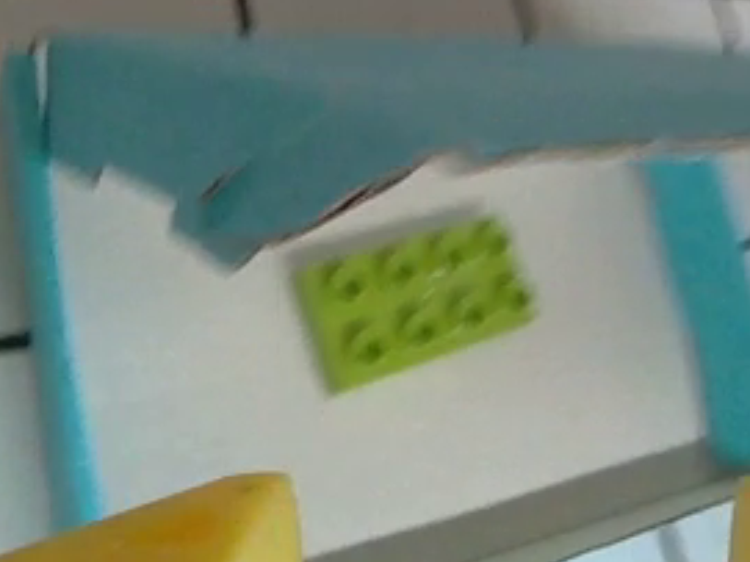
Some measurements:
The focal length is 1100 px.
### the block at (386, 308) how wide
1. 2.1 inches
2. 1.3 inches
2

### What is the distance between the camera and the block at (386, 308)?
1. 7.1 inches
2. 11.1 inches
2

